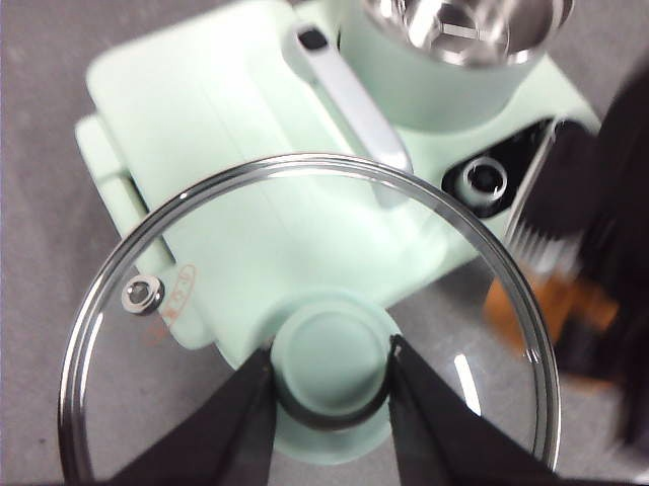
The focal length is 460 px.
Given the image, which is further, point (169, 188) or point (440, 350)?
point (440, 350)

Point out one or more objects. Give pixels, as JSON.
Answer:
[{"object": "glass lid", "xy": [182, 233]}]

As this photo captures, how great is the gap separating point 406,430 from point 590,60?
20.00 inches

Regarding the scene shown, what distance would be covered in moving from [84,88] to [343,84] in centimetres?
26.5

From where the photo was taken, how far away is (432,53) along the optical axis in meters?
0.285

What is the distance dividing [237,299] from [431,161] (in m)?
0.223

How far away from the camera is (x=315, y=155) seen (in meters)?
0.172

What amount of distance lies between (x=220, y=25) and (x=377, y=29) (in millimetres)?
125

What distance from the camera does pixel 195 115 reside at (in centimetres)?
31.9

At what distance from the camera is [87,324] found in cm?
14.3

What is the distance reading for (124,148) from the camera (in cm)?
30.9

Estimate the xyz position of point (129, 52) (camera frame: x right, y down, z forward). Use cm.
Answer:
(-14.5, -13.7, 33.1)

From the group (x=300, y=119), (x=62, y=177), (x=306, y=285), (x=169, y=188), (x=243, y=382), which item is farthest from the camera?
(x=62, y=177)

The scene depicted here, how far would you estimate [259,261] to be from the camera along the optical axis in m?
0.192

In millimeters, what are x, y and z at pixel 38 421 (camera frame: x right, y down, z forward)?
(-210, 128, 330)

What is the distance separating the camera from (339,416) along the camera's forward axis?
0.328 ft

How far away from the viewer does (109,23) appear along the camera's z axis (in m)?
0.440
